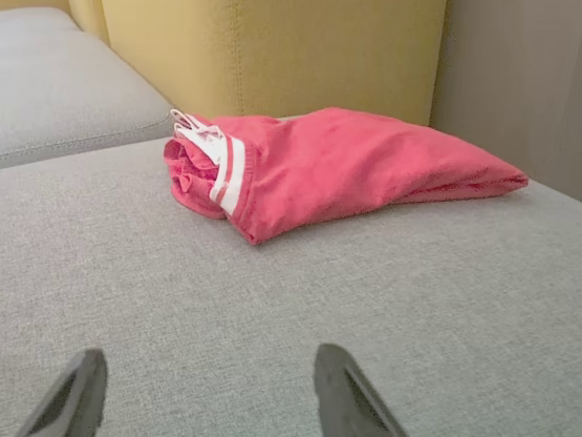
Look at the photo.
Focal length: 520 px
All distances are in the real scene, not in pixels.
The distance separating the spot at pixel column 509, row 2 and the spot at pixel column 4, row 224 is roughly 61 cm.
Along the camera's viewing axis, the spot at pixel column 508, row 51 is 69 cm out.
Looking at the spot at pixel column 125, row 372 and the spot at pixel column 473, row 225, the one further back is the spot at pixel column 473, row 225.
In camera coordinates, the spot at pixel column 173, row 200 has a depth of 35 cm.
Of the spot at pixel column 4, row 224 and the spot at pixel column 477, row 64, the one nearer the lens is the spot at pixel column 4, row 224.
